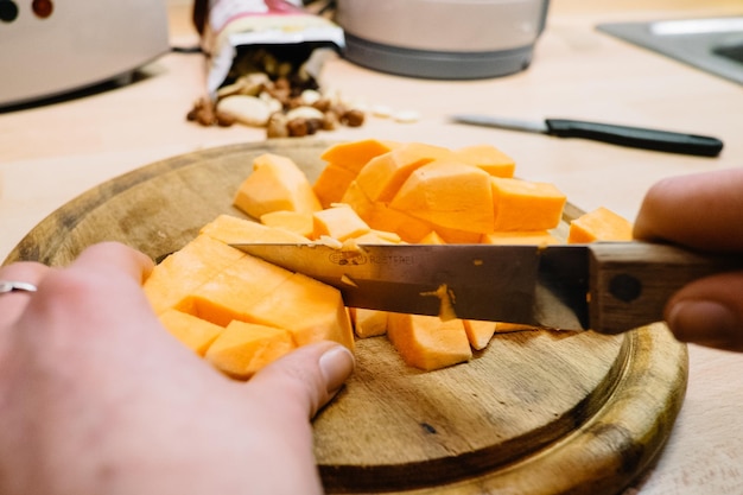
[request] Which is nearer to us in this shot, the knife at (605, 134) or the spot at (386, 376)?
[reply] The spot at (386, 376).
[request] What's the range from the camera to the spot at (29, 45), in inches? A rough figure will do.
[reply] 25 in.
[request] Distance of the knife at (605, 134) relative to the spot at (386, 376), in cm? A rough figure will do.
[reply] 32 cm.
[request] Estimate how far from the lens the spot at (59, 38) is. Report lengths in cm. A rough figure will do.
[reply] 66 cm.
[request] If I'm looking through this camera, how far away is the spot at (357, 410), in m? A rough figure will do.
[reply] 0.39 m.
